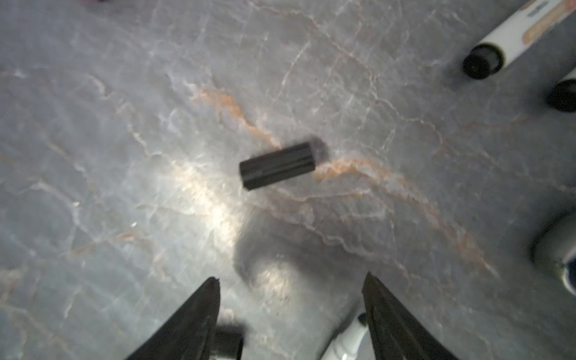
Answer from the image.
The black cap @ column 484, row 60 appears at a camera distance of 84mm.
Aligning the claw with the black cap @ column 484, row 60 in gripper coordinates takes 81mm to the right and 90mm up.
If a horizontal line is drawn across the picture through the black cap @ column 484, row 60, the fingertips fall below it.
